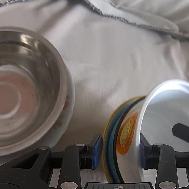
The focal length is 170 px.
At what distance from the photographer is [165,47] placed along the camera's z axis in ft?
1.416

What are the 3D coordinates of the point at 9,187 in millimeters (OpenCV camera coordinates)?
(-38, 39, 57)

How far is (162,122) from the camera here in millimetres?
192

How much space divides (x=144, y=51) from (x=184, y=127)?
0.851ft

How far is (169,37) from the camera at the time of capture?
46.5 cm

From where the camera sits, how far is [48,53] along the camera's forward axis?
216mm

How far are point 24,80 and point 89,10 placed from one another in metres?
0.261

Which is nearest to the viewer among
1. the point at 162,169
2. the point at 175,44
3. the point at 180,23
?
the point at 162,169

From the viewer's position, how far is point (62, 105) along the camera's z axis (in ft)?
0.583

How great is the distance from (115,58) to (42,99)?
0.593 ft

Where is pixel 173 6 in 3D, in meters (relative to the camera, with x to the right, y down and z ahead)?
(0.262, -0.312, 0.474)

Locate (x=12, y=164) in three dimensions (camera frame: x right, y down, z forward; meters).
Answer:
(-0.044, 0.036, 0.074)

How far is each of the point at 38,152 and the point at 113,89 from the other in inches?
8.73

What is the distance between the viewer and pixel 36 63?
23.0 cm

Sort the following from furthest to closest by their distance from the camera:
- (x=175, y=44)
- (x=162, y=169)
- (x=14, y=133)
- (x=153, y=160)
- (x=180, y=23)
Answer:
(x=180, y=23), (x=175, y=44), (x=14, y=133), (x=153, y=160), (x=162, y=169)

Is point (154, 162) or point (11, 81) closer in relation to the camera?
point (154, 162)

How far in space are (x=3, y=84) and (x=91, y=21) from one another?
0.254 m

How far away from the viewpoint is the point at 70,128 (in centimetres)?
23.5

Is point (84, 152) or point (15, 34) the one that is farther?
point (15, 34)

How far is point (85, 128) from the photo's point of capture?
24.4 cm

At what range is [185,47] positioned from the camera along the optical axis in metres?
0.519

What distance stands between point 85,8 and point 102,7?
52 millimetres

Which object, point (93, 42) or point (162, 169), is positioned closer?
point (162, 169)
